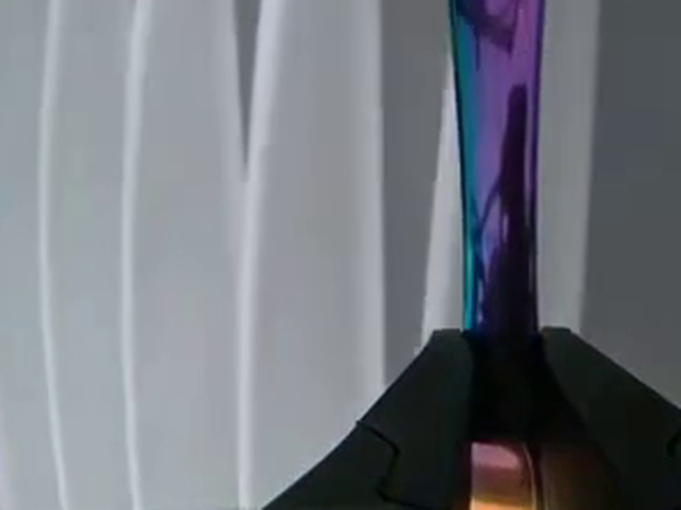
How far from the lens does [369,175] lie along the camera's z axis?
192mm

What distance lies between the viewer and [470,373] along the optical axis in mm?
86

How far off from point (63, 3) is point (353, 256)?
14.9cm

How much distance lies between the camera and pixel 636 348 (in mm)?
145

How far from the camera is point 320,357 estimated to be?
0.202 metres

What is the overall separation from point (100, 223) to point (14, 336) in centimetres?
7.8

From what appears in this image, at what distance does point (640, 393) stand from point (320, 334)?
129 millimetres

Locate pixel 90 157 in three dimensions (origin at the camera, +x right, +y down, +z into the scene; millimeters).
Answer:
(-88, -35, 279)

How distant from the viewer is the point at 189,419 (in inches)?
10.02

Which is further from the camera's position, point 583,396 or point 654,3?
point 654,3

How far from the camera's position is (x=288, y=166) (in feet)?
0.626

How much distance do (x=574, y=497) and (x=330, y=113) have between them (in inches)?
5.02

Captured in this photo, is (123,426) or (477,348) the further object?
(123,426)

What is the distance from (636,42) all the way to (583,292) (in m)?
0.051

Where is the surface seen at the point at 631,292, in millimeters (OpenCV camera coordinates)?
(58, 8, 143)

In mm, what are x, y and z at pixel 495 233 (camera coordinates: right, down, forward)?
(21, -3, 100)

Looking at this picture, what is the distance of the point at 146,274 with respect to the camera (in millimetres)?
246

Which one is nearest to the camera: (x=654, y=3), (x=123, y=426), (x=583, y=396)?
(x=583, y=396)

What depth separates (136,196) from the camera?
242 mm

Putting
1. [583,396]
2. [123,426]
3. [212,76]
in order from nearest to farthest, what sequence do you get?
1. [583,396]
2. [212,76]
3. [123,426]

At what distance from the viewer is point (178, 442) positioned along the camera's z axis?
256 mm

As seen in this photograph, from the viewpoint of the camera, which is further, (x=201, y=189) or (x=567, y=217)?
(x=201, y=189)

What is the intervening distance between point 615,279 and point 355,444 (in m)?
0.094
